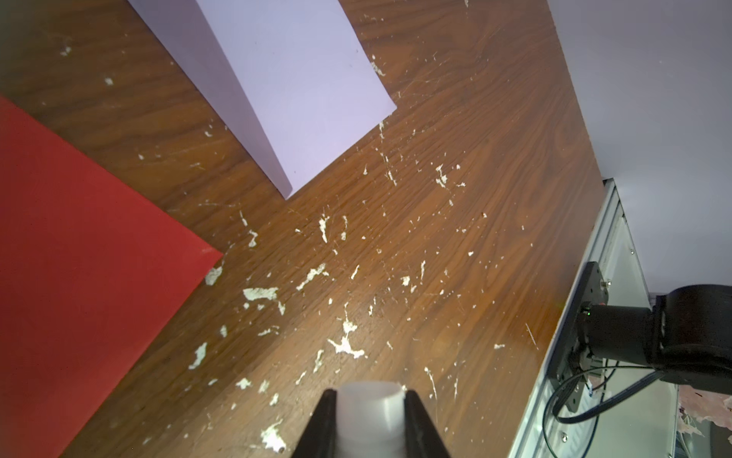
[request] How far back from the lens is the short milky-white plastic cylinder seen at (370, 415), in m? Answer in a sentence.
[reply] The distance from the camera to the short milky-white plastic cylinder seen at (370, 415) is 0.068m.
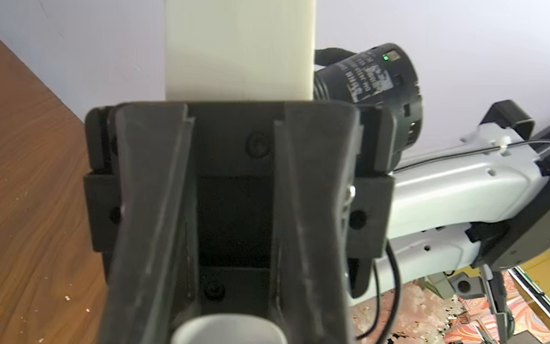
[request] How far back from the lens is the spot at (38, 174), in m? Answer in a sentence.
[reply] The distance from the camera to the spot at (38, 174) is 0.383m.
